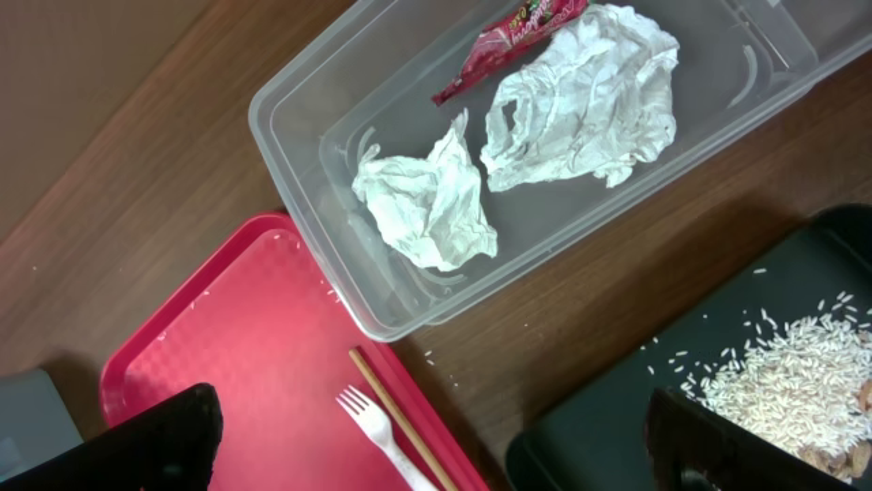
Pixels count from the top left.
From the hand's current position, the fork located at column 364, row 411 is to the left.
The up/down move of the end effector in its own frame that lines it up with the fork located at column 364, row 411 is 21 cm down.
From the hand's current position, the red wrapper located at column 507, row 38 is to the right.
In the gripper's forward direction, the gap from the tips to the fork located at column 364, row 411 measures 20 cm.
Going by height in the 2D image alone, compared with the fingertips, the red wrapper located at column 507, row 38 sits higher.
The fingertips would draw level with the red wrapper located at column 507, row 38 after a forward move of 28 cm.
